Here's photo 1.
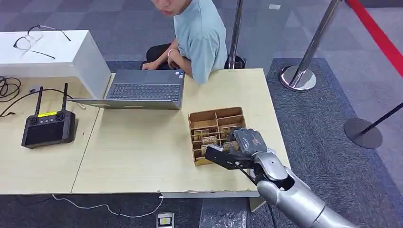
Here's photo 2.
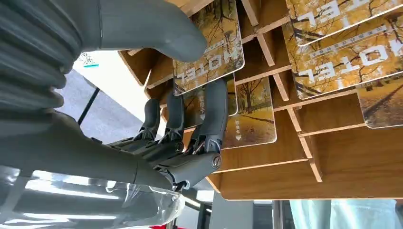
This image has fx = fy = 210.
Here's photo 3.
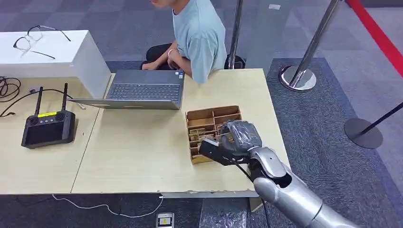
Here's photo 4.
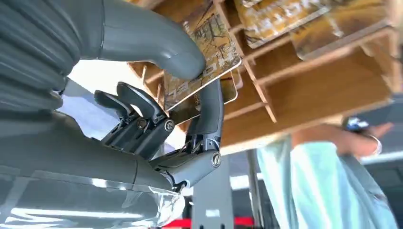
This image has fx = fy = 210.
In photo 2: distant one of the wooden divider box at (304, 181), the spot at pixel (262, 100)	The wooden divider box at (304, 181)
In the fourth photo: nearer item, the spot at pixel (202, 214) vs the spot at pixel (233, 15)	The spot at pixel (233, 15)
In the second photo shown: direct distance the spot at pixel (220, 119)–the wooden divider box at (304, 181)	0.107 m
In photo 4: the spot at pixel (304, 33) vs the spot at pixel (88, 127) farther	The spot at pixel (88, 127)
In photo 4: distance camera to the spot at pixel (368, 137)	0.514 m
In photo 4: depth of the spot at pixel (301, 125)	0.202 m
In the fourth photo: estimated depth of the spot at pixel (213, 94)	0.133 m
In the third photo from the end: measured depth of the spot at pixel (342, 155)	0.174 m
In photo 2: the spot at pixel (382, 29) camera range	0.092 m
